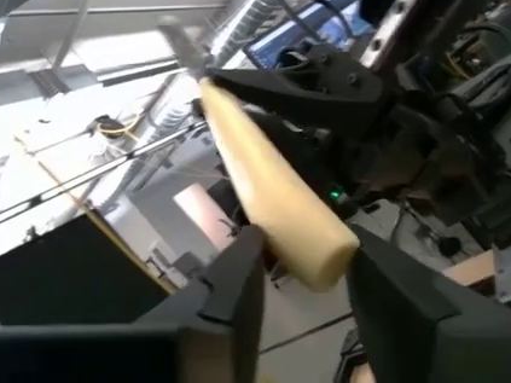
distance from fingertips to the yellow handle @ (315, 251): 19 mm
